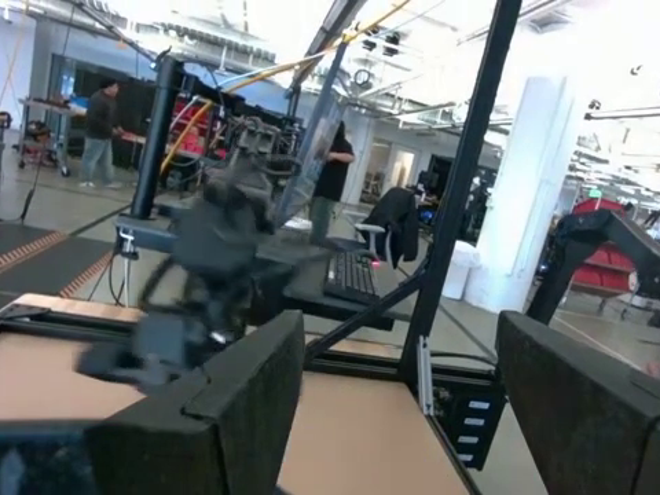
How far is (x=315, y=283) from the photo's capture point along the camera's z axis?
4.028 ft

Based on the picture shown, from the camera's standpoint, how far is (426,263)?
0.87m

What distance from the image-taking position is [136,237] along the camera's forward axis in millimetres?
1146

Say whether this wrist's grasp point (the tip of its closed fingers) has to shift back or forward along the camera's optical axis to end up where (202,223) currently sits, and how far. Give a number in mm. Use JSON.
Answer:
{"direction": "forward", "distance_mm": 269}

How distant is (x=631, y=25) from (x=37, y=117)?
6.10 metres

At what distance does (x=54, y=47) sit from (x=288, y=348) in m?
6.36

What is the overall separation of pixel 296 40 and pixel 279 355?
5640 mm

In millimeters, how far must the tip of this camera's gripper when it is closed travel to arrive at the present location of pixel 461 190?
758

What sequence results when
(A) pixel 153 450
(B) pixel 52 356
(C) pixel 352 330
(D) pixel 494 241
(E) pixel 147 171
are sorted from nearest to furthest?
(A) pixel 153 450, (B) pixel 52 356, (C) pixel 352 330, (E) pixel 147 171, (D) pixel 494 241

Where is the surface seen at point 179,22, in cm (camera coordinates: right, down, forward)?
(-172.0, -258.3, 524.3)

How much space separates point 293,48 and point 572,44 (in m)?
2.96

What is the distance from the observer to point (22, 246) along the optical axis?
3.50 m

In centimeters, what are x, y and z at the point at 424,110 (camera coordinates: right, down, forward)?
(112.5, -162.5, 524.0)

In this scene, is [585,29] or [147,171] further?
[585,29]

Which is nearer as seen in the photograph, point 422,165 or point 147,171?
point 147,171

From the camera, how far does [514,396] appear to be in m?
0.09

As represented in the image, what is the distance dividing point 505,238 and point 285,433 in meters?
4.41

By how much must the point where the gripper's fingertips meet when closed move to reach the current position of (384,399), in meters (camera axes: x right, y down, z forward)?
(0.086, 0.269, 0.729)

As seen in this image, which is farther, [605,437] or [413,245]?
[413,245]

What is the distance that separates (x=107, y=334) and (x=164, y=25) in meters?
5.38

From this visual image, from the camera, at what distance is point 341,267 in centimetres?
134.2

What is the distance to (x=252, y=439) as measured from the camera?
7.2cm

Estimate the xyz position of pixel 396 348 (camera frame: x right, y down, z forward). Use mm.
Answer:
(159, 239, 1044)

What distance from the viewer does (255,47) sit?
528.1cm

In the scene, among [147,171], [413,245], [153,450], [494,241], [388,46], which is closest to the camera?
[153,450]

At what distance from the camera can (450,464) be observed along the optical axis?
0.68m

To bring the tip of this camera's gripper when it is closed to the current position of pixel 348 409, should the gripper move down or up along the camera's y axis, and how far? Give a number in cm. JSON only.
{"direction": "down", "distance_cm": 26.4}
